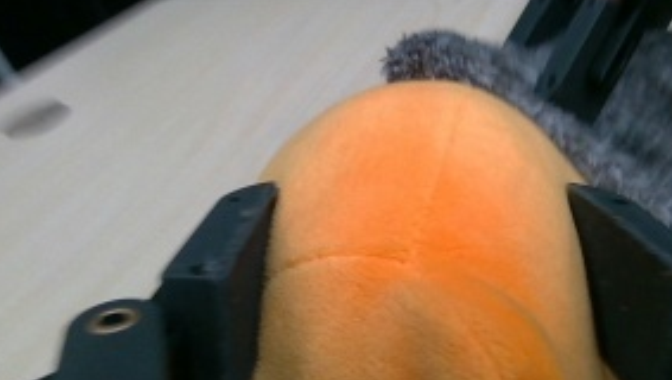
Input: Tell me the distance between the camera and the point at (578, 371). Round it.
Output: The depth is 8 centimetres.
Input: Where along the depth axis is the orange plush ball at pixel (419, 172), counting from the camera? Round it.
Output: Roughly 9 centimetres.
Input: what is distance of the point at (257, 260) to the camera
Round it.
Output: That's 8 centimetres.
